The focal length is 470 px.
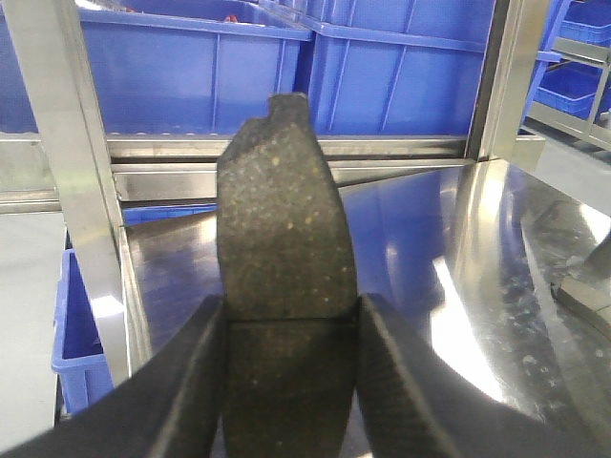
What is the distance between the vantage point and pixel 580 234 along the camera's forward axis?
58.9 centimetres

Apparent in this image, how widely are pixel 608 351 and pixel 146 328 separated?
0.420m

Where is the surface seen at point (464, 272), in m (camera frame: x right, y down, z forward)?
(0.188, 0.071, 0.520)

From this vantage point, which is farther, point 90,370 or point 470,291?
point 90,370

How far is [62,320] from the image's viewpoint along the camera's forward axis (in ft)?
2.691

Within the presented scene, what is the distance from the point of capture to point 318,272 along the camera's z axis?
0.115 m

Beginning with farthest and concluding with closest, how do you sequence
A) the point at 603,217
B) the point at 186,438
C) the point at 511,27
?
the point at 511,27, the point at 603,217, the point at 186,438

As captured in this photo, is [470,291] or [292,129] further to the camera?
[470,291]

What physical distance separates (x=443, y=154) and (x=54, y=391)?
3.681 ft

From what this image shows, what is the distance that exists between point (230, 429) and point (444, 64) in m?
0.759

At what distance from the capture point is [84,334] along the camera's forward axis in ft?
2.909

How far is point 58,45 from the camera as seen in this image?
47.9cm

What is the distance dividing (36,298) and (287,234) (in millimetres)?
1738

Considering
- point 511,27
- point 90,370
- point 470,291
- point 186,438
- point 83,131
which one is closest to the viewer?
point 186,438

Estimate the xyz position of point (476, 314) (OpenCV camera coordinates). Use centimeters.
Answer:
(17.9, 10.4, 46.3)

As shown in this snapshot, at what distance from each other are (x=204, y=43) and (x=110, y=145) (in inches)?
7.67

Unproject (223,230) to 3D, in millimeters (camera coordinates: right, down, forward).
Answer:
(-17, 6, 116)

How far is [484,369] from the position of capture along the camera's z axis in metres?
0.404

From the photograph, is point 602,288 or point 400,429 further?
point 602,288

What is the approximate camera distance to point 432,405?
7.2cm

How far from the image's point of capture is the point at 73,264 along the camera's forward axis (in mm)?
979

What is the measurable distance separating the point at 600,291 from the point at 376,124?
414 millimetres

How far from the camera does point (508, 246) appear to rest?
1.856 feet
